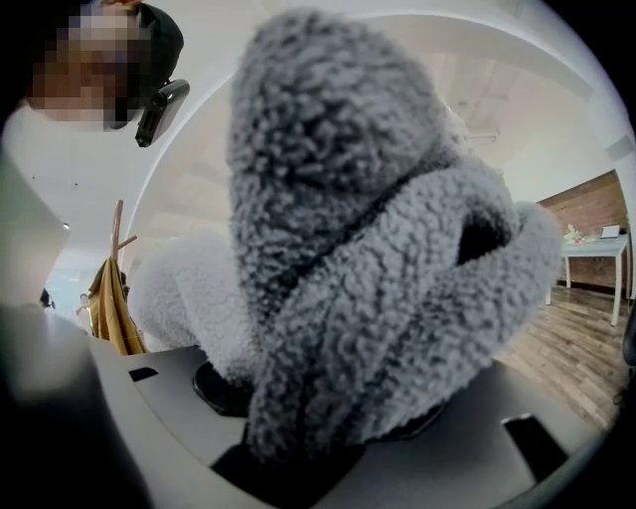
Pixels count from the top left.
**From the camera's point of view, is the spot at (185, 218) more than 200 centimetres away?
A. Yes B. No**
A

